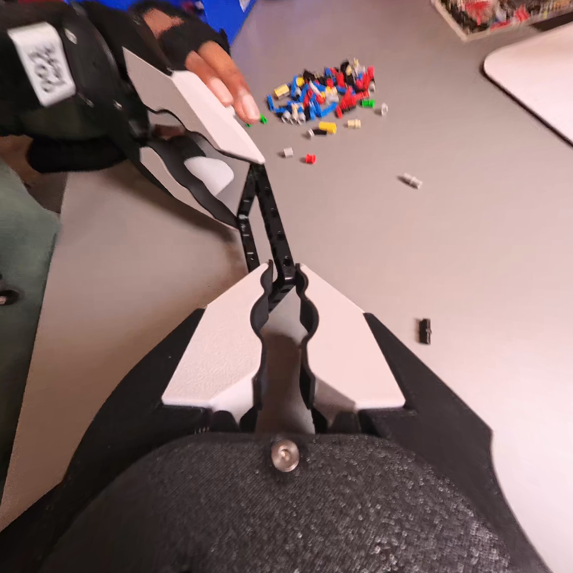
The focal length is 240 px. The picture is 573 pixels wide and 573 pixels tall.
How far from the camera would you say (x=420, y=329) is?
0.153 m

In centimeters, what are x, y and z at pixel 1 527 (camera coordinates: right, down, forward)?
(-17.8, 15.1, 15.0)

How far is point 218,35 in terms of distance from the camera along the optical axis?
0.155 meters

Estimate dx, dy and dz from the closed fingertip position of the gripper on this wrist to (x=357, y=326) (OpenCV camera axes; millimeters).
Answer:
(26, 29, -65)

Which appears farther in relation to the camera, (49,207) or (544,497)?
(49,207)

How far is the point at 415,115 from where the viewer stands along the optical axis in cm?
23.4

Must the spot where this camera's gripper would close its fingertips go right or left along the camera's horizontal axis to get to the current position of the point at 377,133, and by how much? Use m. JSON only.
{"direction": "right", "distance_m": 0.089}

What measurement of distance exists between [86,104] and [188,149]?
0.079 metres

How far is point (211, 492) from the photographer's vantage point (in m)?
0.044

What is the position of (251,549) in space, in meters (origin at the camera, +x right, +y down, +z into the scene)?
(-0.006, 0.042, 0.038)

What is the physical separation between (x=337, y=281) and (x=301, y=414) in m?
0.093

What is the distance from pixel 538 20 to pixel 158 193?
0.449m

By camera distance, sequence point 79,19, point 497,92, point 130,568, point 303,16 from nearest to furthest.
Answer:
point 130,568
point 79,19
point 497,92
point 303,16

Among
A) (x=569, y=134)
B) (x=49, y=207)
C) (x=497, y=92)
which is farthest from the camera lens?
(x=49, y=207)

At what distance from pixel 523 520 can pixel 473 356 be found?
73 millimetres

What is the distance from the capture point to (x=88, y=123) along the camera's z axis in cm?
27.6

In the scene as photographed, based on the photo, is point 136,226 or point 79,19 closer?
point 79,19

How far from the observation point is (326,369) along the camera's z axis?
0.237 feet

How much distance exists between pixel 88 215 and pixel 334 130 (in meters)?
0.279

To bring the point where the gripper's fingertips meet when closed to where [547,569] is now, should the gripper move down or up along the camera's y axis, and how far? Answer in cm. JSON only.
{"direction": "down", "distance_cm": 6.2}

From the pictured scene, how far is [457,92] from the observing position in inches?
9.32

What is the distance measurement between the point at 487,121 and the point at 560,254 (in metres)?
0.139

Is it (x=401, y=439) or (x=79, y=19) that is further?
(x=79, y=19)

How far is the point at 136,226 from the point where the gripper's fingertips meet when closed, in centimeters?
18.2

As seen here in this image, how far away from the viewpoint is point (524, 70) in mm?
227

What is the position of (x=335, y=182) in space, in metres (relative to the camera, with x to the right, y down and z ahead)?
(0.045, -0.095, 0.219)

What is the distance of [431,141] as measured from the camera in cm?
21.8
